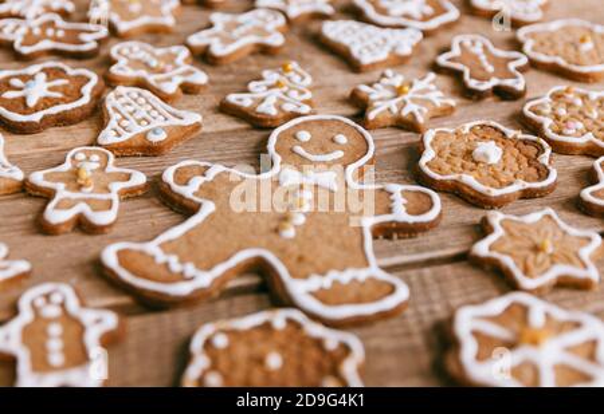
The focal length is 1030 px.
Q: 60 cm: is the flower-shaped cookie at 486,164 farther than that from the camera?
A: nope
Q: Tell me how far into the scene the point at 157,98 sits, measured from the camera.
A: 41.5 cm
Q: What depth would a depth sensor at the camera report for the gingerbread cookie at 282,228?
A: 35.4 cm
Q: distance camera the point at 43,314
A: 32.7 cm
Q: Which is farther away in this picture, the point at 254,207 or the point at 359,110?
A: the point at 359,110
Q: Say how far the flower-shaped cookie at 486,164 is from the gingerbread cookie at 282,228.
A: 8.6 cm
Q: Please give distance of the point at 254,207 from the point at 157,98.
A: 7.9 cm
